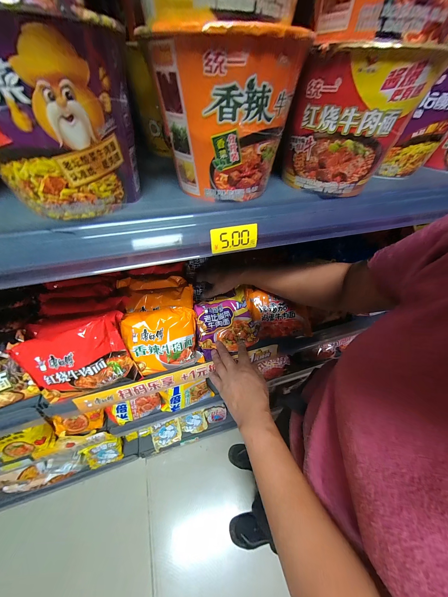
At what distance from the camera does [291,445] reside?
1.170 ft

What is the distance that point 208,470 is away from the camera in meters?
1.111

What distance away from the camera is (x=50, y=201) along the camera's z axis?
0.504 ft

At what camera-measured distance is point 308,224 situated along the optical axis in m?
0.224

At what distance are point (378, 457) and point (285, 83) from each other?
30.6 cm

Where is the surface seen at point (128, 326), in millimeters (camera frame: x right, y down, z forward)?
(-188, 56, 388)

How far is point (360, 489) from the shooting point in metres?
0.170

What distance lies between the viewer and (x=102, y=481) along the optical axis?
3.797ft

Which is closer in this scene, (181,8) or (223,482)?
(181,8)

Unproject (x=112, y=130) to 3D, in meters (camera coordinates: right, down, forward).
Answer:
(-0.082, -0.124, 0.145)

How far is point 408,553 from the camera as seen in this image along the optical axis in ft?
0.426

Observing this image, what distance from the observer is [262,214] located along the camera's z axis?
0.203 m

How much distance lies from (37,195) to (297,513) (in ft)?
1.256

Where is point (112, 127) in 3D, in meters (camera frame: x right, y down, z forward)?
(-0.081, -0.125, 0.144)

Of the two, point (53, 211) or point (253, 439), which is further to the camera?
point (253, 439)

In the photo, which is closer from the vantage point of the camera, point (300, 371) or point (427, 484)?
point (427, 484)

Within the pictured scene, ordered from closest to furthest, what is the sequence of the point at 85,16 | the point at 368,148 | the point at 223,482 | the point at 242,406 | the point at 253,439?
1. the point at 85,16
2. the point at 368,148
3. the point at 253,439
4. the point at 242,406
5. the point at 223,482

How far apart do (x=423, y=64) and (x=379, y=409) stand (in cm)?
27.7

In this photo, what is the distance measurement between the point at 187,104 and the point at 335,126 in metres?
0.132

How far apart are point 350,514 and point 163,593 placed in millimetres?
1198

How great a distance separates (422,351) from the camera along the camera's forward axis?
6.58 inches

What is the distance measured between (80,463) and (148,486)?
0.393 m

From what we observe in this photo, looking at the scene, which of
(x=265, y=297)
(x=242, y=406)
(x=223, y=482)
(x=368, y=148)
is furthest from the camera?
(x=223, y=482)
